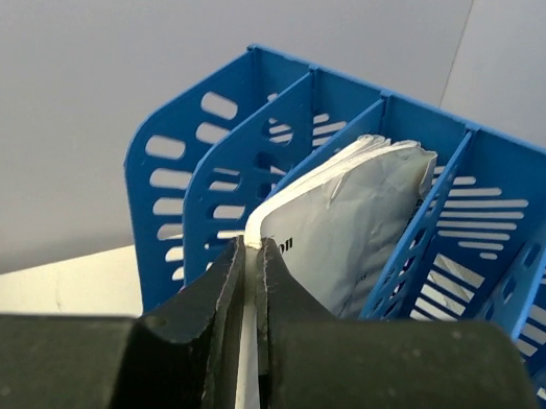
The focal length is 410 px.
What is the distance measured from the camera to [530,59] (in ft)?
1.262

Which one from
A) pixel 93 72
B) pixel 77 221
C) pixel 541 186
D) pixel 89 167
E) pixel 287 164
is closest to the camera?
pixel 541 186

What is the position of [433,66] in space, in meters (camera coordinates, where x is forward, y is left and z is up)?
(0.491, -0.194, 0.167)

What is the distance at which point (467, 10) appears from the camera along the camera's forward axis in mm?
448

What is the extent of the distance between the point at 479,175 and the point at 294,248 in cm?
12.9

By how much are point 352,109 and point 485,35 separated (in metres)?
0.277

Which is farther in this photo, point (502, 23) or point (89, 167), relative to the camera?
point (89, 167)

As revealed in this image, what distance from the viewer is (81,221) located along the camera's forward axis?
51.3cm

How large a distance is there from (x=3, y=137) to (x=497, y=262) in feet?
1.487

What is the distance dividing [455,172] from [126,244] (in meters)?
0.455

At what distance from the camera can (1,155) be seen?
0.423 metres

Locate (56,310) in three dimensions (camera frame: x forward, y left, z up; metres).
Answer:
(0.488, 0.261, -0.128)

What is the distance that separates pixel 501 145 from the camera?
0.687 ft

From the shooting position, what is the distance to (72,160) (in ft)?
1.473

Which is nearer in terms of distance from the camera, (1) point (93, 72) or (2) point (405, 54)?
(1) point (93, 72)

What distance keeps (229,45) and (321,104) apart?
19.0cm

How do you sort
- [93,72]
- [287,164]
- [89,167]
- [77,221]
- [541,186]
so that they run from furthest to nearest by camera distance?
[77,221] > [89,167] > [93,72] > [287,164] > [541,186]

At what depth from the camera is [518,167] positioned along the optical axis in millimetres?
210

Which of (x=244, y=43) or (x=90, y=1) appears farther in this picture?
(x=244, y=43)

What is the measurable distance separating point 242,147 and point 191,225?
2.08 inches

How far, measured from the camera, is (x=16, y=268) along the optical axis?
53.6 cm

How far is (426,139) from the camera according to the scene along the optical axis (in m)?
0.231

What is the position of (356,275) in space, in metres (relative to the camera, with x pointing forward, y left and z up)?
(0.210, -0.043, -0.037)
